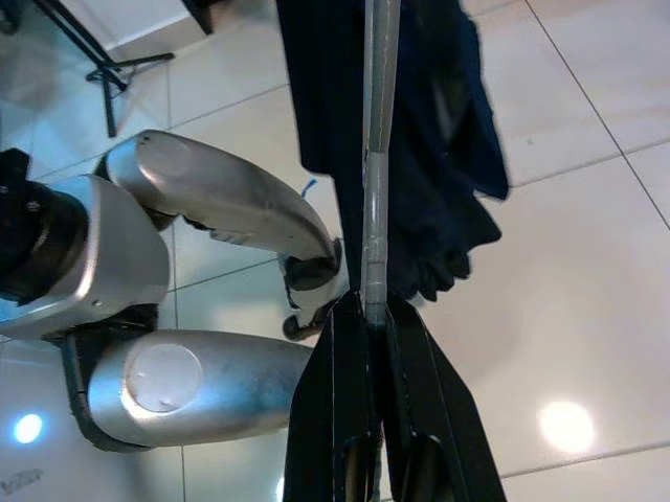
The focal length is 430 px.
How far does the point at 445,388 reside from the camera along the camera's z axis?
7.2 cm

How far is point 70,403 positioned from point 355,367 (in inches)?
12.17

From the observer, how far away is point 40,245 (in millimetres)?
262

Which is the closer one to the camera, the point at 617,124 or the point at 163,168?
the point at 163,168

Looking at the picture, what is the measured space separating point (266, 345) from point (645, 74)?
3.187ft

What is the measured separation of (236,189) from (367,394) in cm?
39.2

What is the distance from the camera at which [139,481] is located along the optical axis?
85.2 centimetres

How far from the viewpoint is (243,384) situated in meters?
0.306

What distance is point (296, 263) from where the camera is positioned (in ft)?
2.179

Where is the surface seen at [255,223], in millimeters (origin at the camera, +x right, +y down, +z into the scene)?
(-90, -23, 479)

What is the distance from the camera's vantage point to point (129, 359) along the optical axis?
0.292 meters

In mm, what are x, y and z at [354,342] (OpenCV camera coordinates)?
(4, 18, 78)

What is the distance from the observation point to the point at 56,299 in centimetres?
27.4

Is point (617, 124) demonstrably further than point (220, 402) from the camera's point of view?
Yes

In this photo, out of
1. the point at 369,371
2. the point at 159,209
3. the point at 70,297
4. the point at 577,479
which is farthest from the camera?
the point at 577,479

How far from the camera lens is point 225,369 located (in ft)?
0.994

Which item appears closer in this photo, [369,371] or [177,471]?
[369,371]

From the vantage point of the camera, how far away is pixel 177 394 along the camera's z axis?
28.7 centimetres

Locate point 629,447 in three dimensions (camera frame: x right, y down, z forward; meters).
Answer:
(0.467, 0.323, 0.662)

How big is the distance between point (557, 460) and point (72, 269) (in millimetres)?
760

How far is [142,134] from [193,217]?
0.089 metres

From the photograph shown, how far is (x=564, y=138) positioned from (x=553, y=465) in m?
0.624

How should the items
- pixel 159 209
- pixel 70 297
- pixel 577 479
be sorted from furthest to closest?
1. pixel 577 479
2. pixel 159 209
3. pixel 70 297
